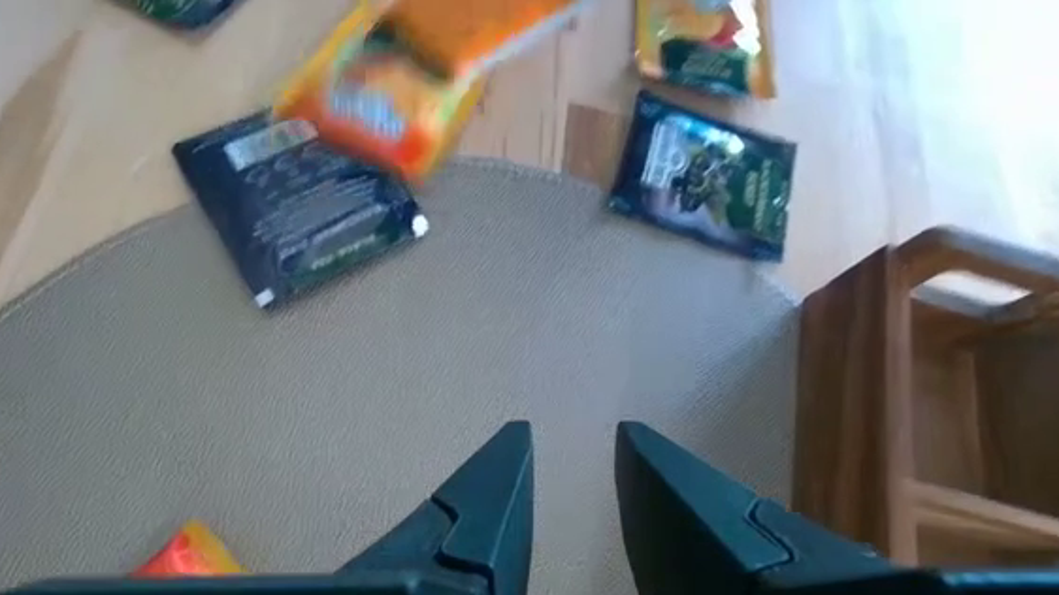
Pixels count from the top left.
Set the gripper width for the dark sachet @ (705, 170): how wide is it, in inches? Close to 2.9 in.
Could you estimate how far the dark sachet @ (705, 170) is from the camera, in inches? Maybe 10.2 in.
